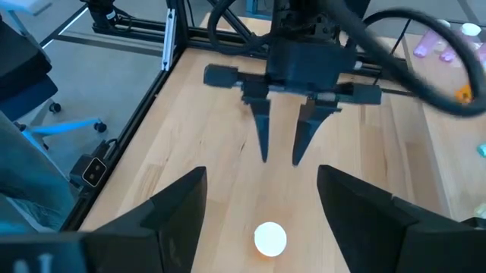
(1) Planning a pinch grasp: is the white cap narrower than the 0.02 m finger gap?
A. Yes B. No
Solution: B
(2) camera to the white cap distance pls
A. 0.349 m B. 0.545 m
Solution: A
